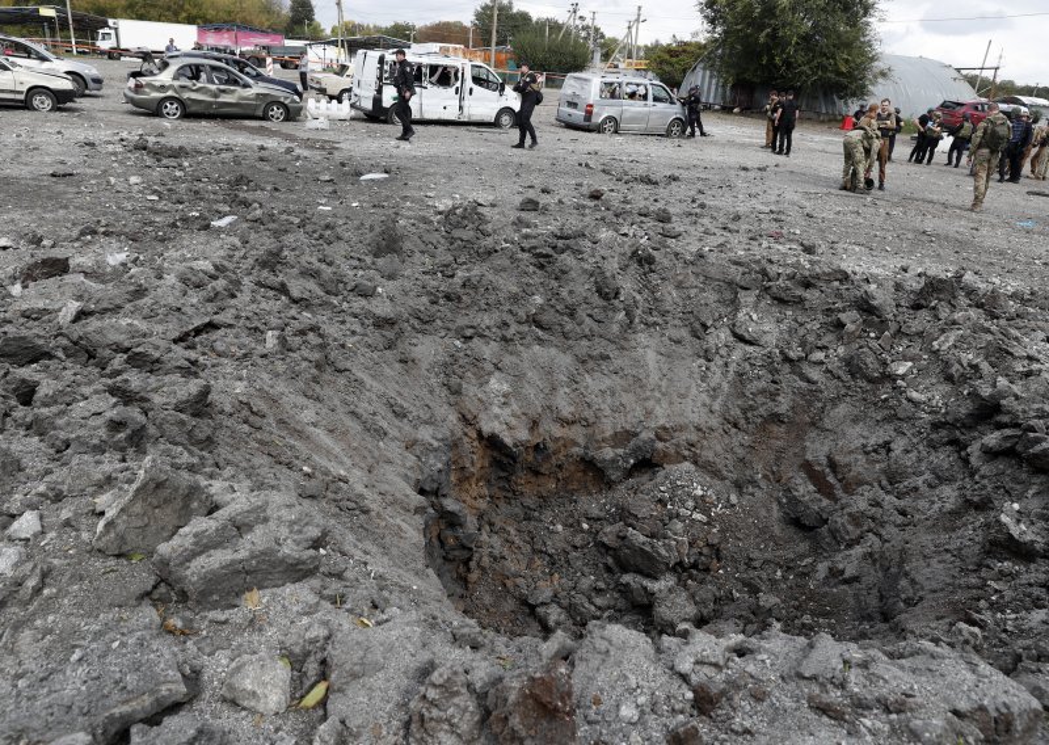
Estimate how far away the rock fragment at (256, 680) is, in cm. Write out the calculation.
Endpoints: (221, 687), (291, 686)
Actual size ≈ 26.3 cm
Apparent size = √((291 - 221)² + (687 - 686)²) = 70 px
Focal length ≈ 720 px
Distance from the camera = focal length · actual size / apparent size = 720 · 26.3 / 70 = 270.5 cm
